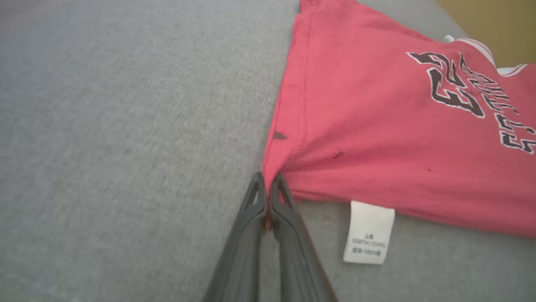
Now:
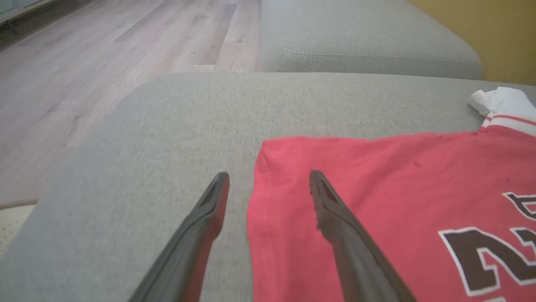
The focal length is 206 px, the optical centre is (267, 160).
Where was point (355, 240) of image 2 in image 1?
on the gripper
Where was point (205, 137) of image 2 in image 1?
out of view
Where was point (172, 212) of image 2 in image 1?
[218, 16]
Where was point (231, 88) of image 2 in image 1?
out of view
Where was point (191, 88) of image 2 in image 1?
out of view
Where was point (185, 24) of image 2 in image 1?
out of view
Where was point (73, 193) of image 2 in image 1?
out of view
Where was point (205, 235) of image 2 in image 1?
on the gripper
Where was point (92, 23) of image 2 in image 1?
out of view
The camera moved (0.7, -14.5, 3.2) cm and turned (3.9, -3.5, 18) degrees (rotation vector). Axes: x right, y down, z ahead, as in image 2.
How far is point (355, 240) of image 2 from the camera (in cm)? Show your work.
Match in image 1: it moves with the camera, so can't triangulate
Estimated depth ≈ 6.7 cm
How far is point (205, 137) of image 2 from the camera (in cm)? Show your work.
Match in image 1: out of view, so can't triangulate
Estimated depth ≈ 22.1 cm
